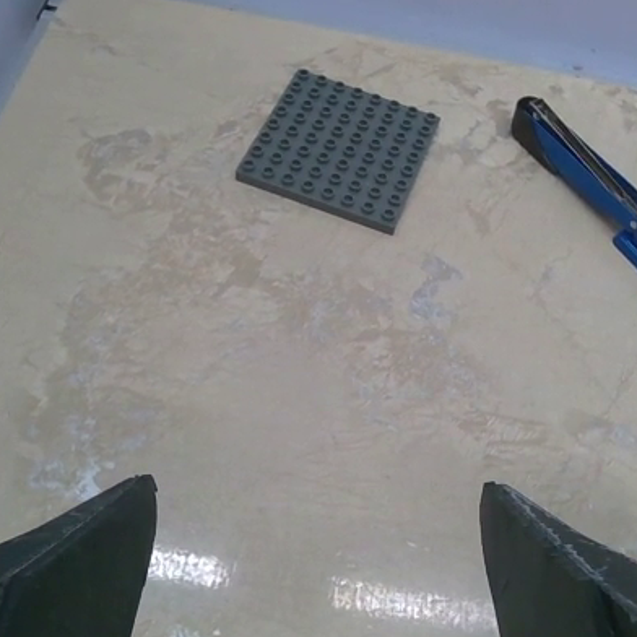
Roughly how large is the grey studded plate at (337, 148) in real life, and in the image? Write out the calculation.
Physical span ≈ 12.7 cm
Opposite edges: (265, 122), (417, 176)
Apparent span = √((417 - 265)² + (176 - 122)²) = 161 px
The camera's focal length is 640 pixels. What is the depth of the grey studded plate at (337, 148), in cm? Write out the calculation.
Distance = focal length × physical span / apparent span = 640 × 12.7 / 161 = 50.5 cm
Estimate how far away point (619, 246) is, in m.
0.493
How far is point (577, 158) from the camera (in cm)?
50.0
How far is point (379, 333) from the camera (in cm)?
43.7
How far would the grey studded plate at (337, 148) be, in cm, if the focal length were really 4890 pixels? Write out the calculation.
Distance = focal length × physical span / apparent span = 4890 × 12.7 / 161 = 385.7 cm
